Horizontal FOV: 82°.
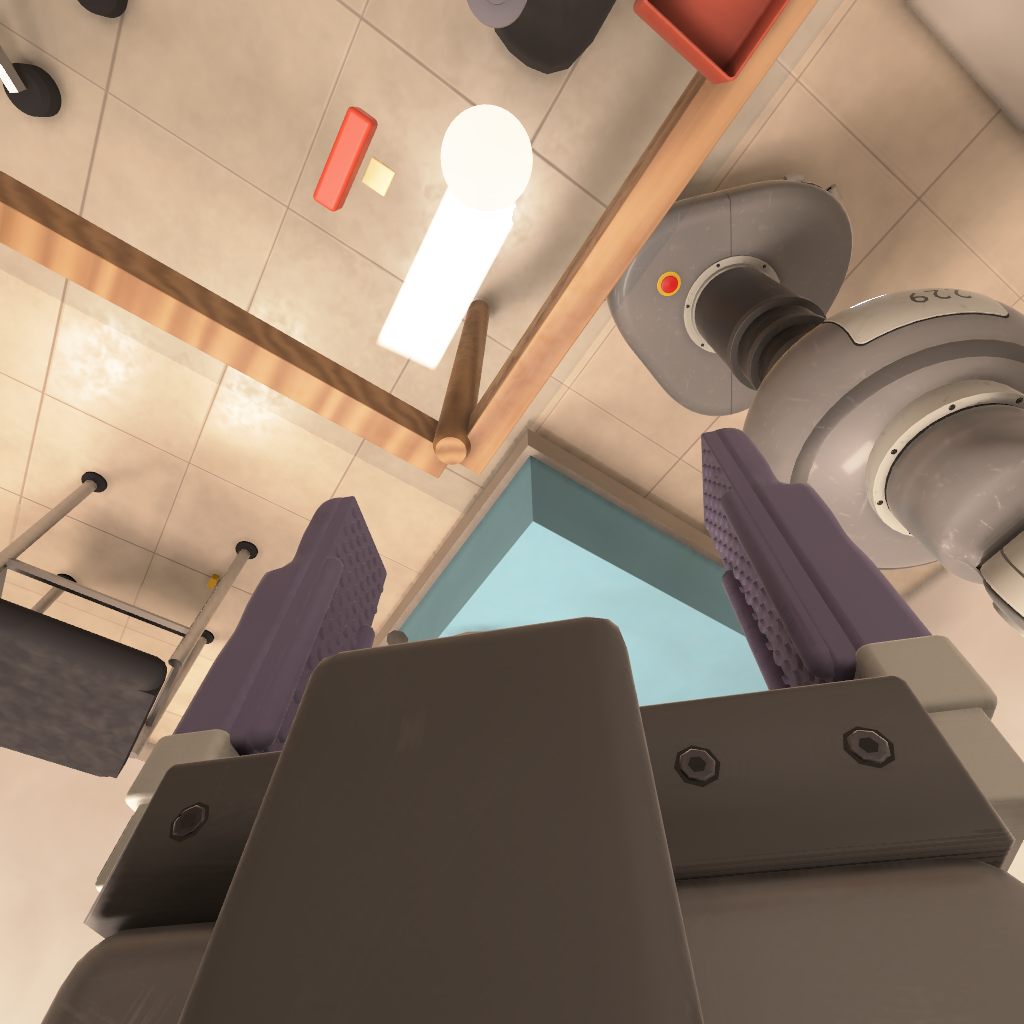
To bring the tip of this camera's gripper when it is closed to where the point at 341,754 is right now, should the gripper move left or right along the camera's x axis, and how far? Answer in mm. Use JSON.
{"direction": "left", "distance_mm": 19}

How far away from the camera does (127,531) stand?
6.093 feet

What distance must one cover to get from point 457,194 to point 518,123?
8.5 centimetres

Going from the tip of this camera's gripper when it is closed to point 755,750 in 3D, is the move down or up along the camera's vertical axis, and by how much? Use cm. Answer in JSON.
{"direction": "down", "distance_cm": 2.7}

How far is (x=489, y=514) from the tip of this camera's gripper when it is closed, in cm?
140.3

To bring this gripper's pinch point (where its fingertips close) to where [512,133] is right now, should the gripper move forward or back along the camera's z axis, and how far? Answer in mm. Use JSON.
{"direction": "forward", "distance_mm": 400}

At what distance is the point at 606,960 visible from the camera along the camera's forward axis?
0.033m

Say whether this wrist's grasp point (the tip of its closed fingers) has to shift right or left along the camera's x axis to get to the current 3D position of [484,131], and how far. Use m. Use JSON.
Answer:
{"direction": "left", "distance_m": 0.032}

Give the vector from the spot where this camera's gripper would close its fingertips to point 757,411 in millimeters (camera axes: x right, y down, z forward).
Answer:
(279, -116, 517)

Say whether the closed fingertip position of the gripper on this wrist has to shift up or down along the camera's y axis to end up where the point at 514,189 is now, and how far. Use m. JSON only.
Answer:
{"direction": "up", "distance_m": 0.323}

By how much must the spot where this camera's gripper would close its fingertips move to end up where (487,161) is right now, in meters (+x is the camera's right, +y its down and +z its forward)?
(-0.029, -0.343, 0.413)

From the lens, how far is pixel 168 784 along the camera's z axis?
0.251 ft

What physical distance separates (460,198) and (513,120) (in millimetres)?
85

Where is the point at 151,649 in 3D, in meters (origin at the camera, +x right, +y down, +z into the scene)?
(-1.334, 0.509, 2.155)

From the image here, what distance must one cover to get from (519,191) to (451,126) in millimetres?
85

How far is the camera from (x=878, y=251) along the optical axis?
1.387m

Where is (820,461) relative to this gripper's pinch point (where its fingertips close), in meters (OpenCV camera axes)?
(0.321, -0.052, 0.457)

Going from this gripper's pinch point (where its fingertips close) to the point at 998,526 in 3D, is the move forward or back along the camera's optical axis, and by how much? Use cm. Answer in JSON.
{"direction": "forward", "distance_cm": 32.3}

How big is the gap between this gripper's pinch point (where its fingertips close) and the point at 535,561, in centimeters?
115.2

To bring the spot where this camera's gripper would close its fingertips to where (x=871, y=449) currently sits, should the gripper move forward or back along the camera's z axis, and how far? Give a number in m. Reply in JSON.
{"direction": "forward", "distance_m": 0.429}
